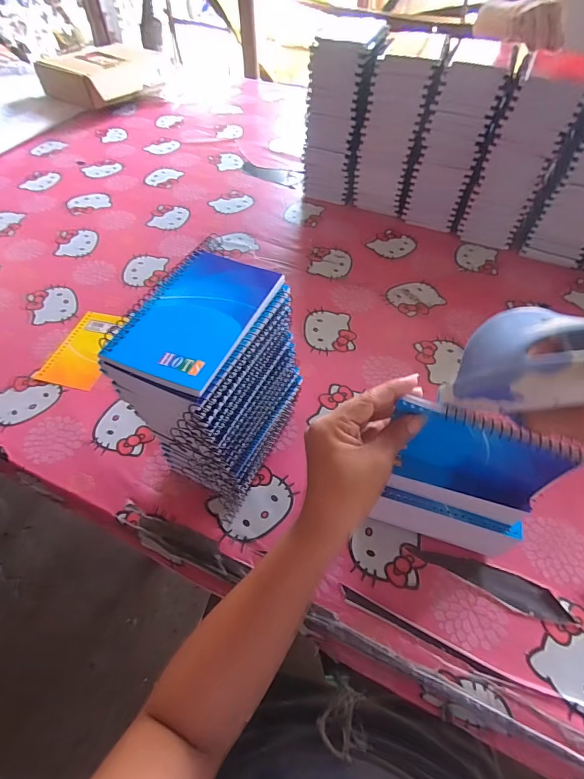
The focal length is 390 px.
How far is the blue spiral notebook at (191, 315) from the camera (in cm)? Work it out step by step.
Edges: (100, 360), (283, 276)
Actual size ≈ 15.0 cm
Size in the image = √((283 − 100)² + (360 − 276)²) = 201 px
Distance = focal length × actual size ÷ size in the image = 390 × 15.0 ÷ 201 = 29.1 cm
